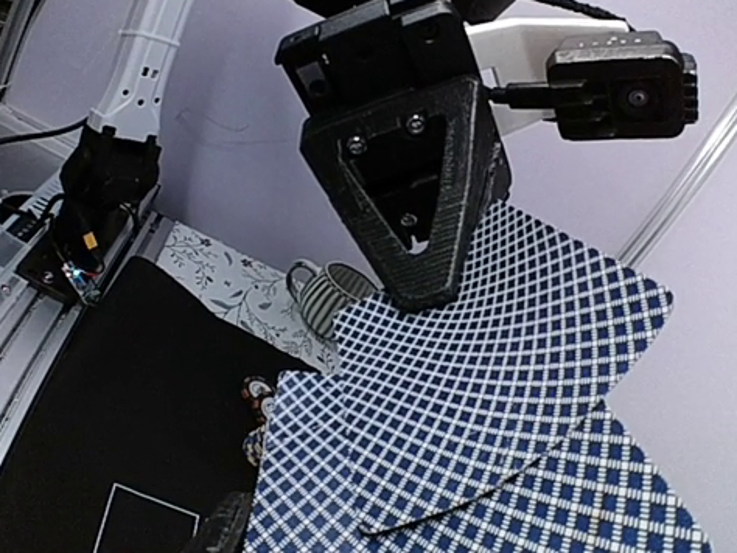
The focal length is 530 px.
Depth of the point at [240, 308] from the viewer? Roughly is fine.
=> Roughly 63 centimetres.
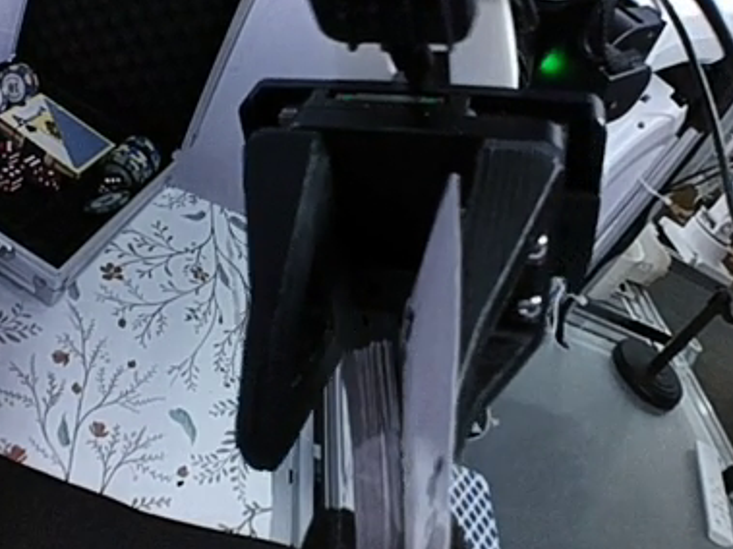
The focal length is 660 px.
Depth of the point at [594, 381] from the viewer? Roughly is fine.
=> Roughly 72 centimetres.
